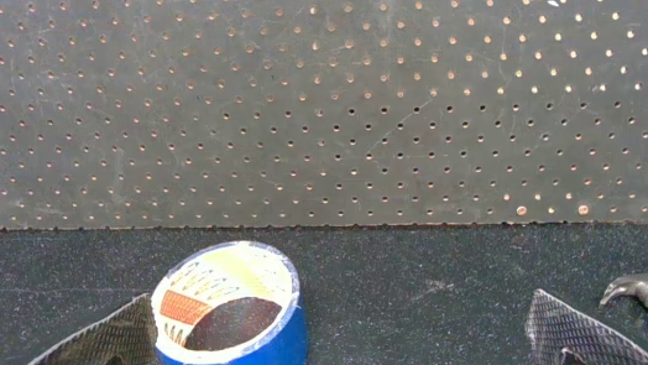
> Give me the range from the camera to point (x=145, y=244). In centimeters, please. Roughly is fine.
Approximately 37 cm.
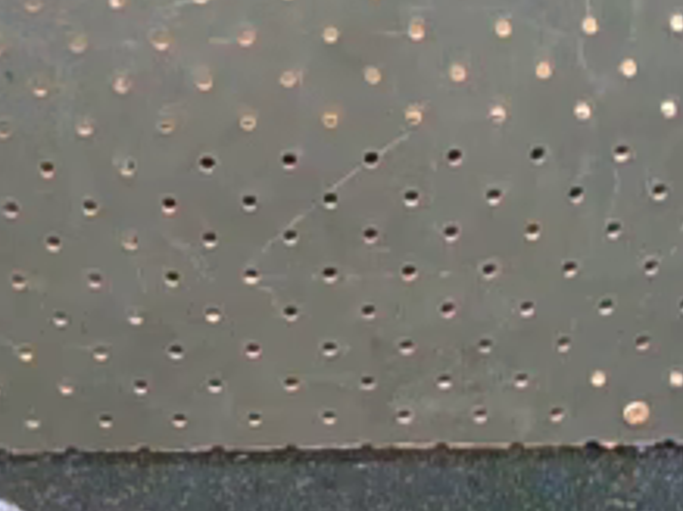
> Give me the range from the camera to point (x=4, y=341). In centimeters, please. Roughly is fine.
Approximately 34 cm.
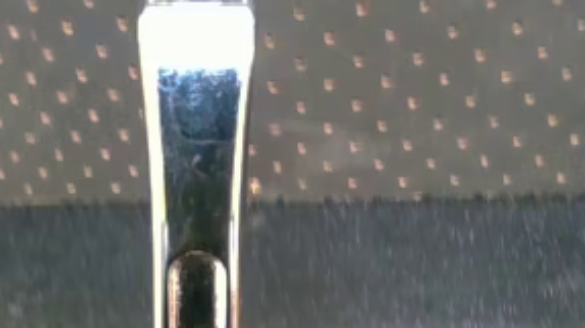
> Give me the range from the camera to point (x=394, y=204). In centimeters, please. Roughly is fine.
Approximately 37 cm.
